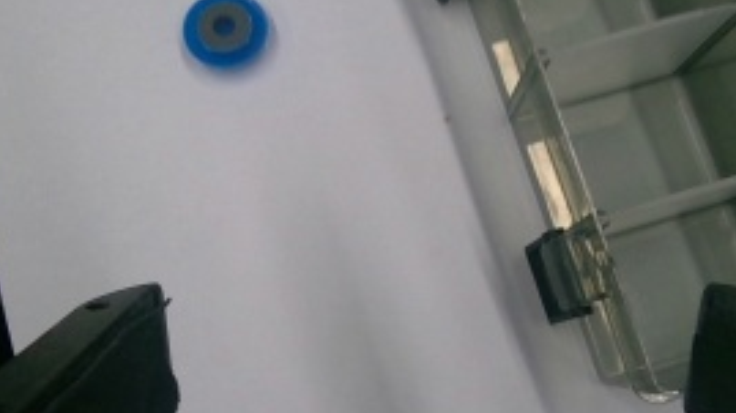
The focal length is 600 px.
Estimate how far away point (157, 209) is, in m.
0.200
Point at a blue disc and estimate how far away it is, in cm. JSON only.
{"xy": [228, 25], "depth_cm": 20.4}
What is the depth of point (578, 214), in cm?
16.4
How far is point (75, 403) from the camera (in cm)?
6.6
